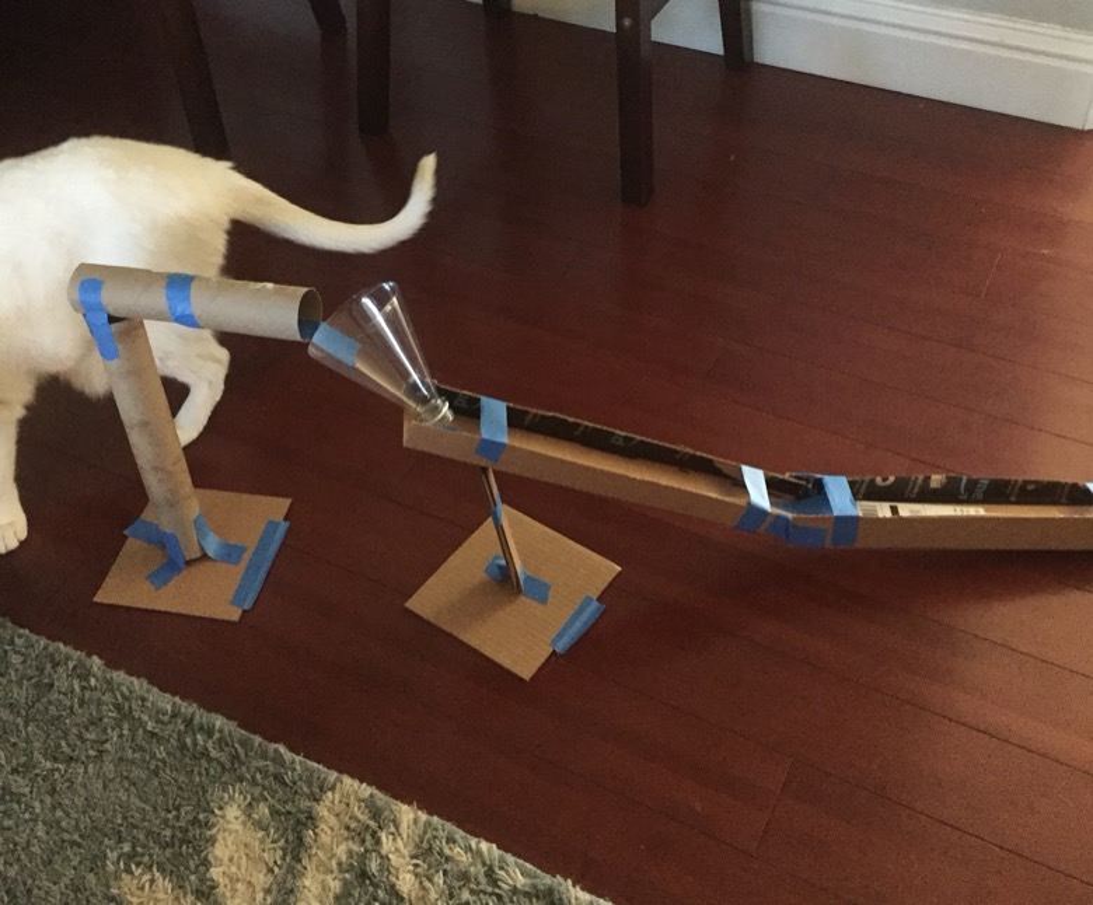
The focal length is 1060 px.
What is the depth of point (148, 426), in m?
1.19
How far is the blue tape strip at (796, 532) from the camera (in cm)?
124.0
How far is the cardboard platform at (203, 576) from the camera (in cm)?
132.0
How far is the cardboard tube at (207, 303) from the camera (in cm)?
100.5
